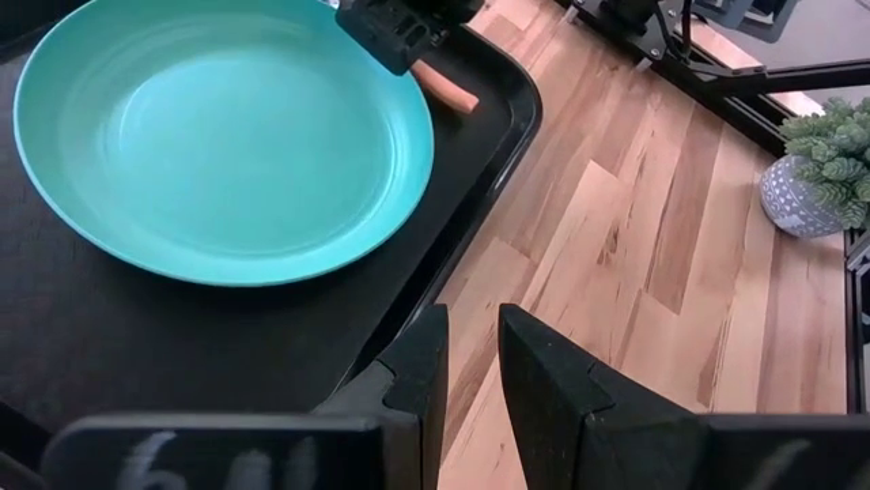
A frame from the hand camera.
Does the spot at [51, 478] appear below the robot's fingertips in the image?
yes
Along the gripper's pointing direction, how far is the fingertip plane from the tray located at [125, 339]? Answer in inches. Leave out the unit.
4.7
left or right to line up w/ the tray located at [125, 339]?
left
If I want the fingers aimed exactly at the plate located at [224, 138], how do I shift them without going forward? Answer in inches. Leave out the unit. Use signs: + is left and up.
(6.4, 0.9)
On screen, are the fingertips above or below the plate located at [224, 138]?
below
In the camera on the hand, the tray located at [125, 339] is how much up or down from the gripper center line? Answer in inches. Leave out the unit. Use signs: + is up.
-3.1
